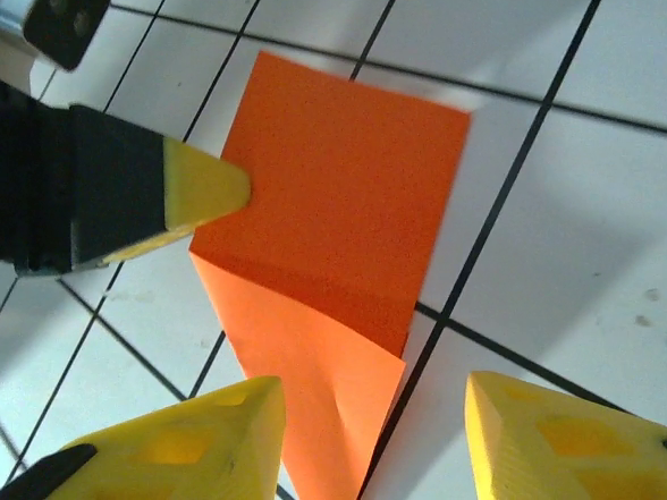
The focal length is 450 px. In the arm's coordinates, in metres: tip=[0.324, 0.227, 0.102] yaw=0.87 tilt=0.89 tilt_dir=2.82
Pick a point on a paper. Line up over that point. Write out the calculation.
Paper: pixel (340, 228)
Going straight down, the gripper lands at: (472, 394)
Gap right in the picture ≈ -0.045 m
Gap up in the picture ≈ 0.068 m
Picture right, in the arm's axes = (cos(yaw), sin(yaw)) = (cos(0.87), sin(0.87)) = (0.645, 0.764)
Picture up, in the arm's axes = (-sin(yaw), cos(yaw)) = (-0.764, 0.645)
Move = gap right · picture right + gap up · picture up = -0.045 · (0.645, 0.764) + 0.068 · (-0.764, 0.645) = (-0.081, 0.009) m
Goal = tip + move = (0.324, 0.227) + (-0.081, 0.009) = (0.243, 0.236) m
Distance to move = √((-0.081)² + 0.009²) = 0.081 m
Lined up before moving (within 0.02 m)? 0.081 ≥ 0.02, so no
